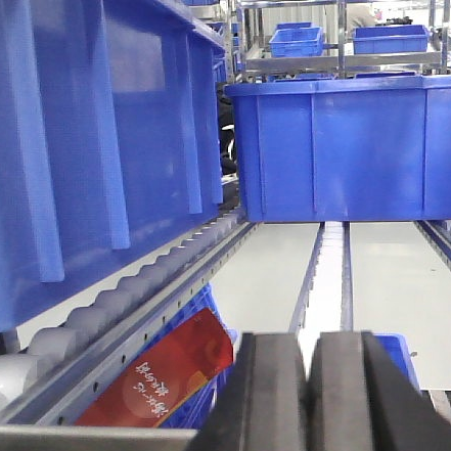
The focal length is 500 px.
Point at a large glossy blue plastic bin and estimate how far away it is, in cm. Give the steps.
Location: (358, 148)
Edge pixels: (373, 79), (377, 220)
Size in the image = √((377 - 373)² + (220 - 79)²) = 141 px
Physical size ≈ 17.4 cm
Distance = focal length × physical size / size in the image = 500 × 17.4 / 141 = 61.7 cm
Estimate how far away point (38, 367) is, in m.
0.267
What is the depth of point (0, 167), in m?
0.248
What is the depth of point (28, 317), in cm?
27.5
